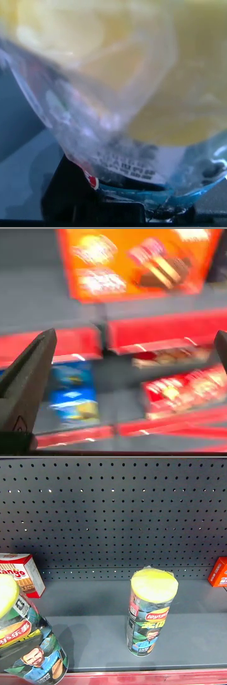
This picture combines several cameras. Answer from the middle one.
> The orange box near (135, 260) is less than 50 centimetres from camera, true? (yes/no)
yes
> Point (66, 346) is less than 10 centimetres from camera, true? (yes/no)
no
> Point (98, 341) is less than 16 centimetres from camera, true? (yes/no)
no
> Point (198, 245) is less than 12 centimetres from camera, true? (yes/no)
no
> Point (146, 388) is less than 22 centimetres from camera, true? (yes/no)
no
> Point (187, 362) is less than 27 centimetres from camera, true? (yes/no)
no
